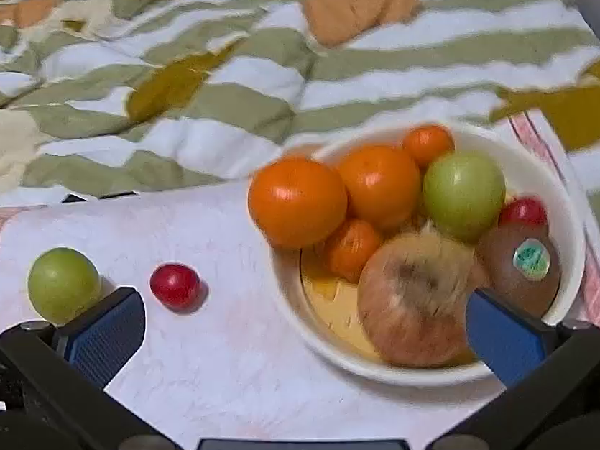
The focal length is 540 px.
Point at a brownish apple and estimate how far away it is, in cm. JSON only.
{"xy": [413, 300], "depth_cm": 25.5}
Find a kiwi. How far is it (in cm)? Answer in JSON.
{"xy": [521, 264], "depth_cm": 27.9}
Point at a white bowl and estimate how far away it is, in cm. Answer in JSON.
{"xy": [571, 228], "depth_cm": 30.6}
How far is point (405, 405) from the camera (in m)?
0.280
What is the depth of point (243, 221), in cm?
39.7
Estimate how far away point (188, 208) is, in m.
0.417
